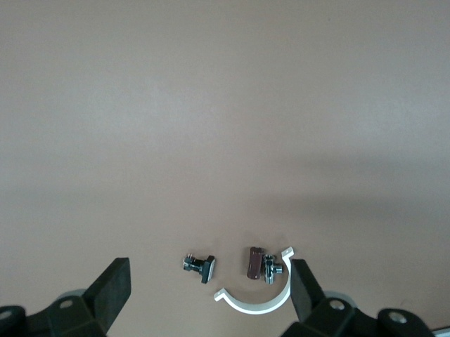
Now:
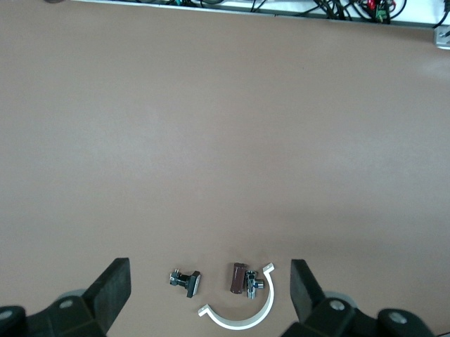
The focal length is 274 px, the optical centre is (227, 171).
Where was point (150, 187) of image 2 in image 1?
[156, 169]
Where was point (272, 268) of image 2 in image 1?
[291, 253]
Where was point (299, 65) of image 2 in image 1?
[324, 16]
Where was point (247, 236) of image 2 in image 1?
[264, 219]
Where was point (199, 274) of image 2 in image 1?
[213, 258]
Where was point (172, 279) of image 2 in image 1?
[186, 265]
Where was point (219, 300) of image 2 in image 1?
[235, 284]
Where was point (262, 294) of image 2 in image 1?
[281, 278]
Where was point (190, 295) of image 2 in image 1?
[205, 281]
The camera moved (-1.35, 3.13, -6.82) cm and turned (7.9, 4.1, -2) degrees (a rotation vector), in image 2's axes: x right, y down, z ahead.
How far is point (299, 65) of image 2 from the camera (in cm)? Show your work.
In image 1: (324, 16)
Lens distortion: small
Without the rotation = (324, 16) rotated by (-7.9, -4.1, 2) degrees = (301, 68)
Parallax in y = 68 - 65 = 3 px, too small to triangulate
Depth by eye ≈ 62.8 cm
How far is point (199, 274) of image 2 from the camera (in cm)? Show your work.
In image 1: (213, 258)
Lens distortion: small
Without the rotation = (213, 258) rotated by (-7.9, -4.1, 2) degrees = (188, 302)
Parallax in y = 302 - 274 = 28 px
Pixels from centre = 302 - 171 = 131 px
Depth = (focal length * move down - pixels from centre * move ahead) / parallax = (274 * 3.13 - 131 * (-6.82)) / 28 = (857.62 - (-893.42)) / 28 = 1751.04 / 28 = 62.5 cm
